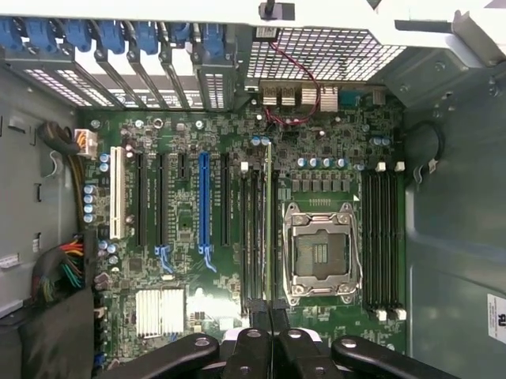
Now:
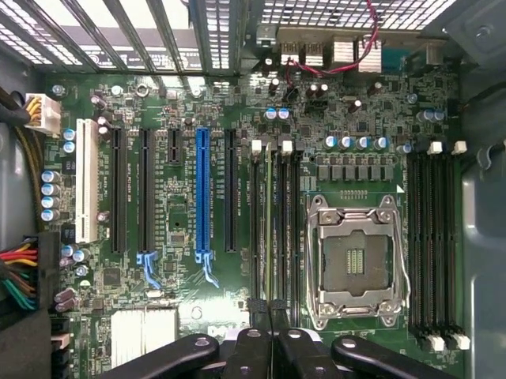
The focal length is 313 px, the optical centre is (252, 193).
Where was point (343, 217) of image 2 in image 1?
[311, 220]
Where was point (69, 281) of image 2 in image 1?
[103, 268]
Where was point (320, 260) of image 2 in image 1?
[293, 252]
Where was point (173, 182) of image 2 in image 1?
[181, 193]
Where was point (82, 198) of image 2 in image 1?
[114, 205]
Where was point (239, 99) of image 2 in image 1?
[232, 130]
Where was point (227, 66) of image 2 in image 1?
[222, 106]
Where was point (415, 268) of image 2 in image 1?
[367, 258]
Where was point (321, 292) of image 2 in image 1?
[294, 277]
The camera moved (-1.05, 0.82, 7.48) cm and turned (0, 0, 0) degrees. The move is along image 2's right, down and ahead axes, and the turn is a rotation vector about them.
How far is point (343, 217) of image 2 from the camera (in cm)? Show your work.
Same point in image 1: (311, 220)
Lens distortion: small
Corrected for the turn = (311, 220) rotated by (0, 0, 0) degrees = (311, 220)
Parallax in x = 311 - 343 = -32 px
Pixels from centre = 311 - 252 = 59 px
Depth = (focal length × move right - pixels from centre × move ahead) / parallax = (313 × (-1.05) - 59 × 7.48) / (-32) = (-328.65 - 441.32) / (-32) = -769.97 / (-32) = 24.1 cm
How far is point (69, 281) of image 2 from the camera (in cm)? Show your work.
Same point in image 1: (103, 268)
Lens distortion: small
Corrected for the turn = (103, 268) rotated by (0, 0, 0) degrees = (103, 268)
Parallax in x = 103 - 69 = 34 px
Pixels from centre = 103 - 252 = -149 px
Depth = (focal length × move right - pixels from centre × move ahead) / parallax = (313 × (-1.05) - (-149) × 7.48) / 34 = (-328.65 - (-1114.52)) / 34 = 785.87 / 34 = 23.1 cm
